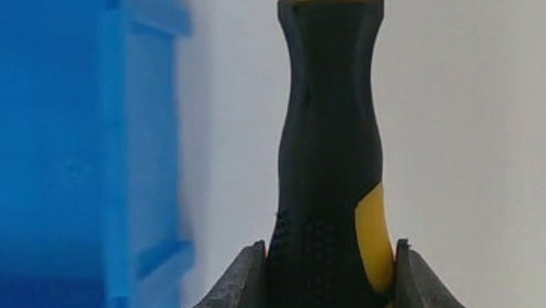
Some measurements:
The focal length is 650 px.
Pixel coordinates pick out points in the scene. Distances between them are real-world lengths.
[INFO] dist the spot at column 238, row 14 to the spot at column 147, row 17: 8 centimetres
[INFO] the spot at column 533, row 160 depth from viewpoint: 37 centimetres
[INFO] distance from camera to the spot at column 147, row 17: 32 centimetres
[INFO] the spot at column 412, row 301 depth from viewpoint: 10 centimetres
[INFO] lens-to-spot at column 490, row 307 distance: 38 centimetres
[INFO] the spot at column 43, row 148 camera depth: 41 centimetres
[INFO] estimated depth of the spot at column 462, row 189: 38 centimetres
